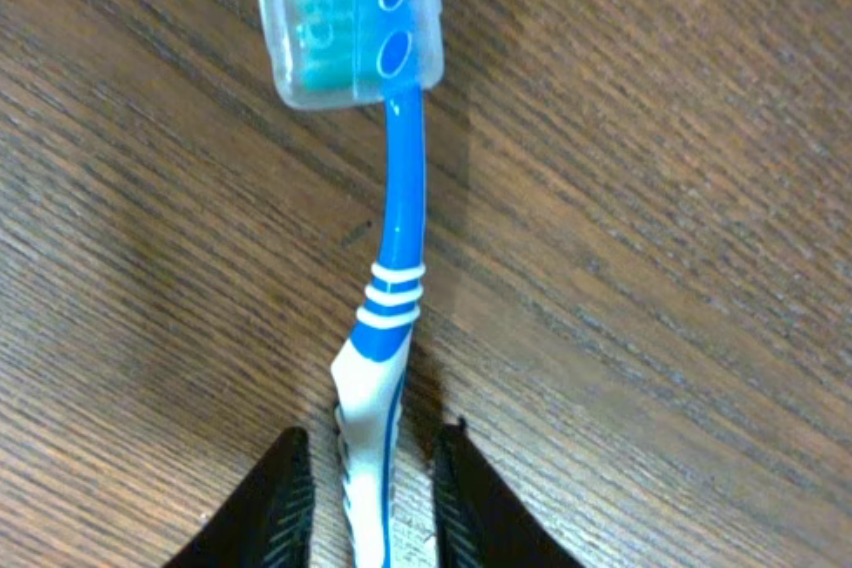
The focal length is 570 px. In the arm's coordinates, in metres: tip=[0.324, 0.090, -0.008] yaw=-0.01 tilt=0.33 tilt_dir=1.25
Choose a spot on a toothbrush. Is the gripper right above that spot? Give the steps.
Toothbrush: at (351, 4)
Where the gripper would land: (371, 454)
Offset right in the image ~ -0.004 m
Offset up in the image ~ 0.071 m
Image right, in the arm's axes = (cos(yaw), sin(yaw)) = (cos(-0.01), sin(-0.01)) = (1.000, -0.010)
Image up, in the arm's axes = (-sin(yaw), cos(yaw)) = (0.010, 1.000)
Move = offset right * image right + offset up * image up = -0.004 * (1.000, -0.010) + 0.071 * (0.010, 1.000) = (-0.003, 0.071) m
Target = tip + move = (0.324, 0.090) + (-0.003, 0.071) = (0.321, 0.161) m
Length of the move = sqrt((-0.003)**2 + 0.071**2) = 0.071 m
Lined up (within 0.02 m)? 0.071 >= 0.02, so no
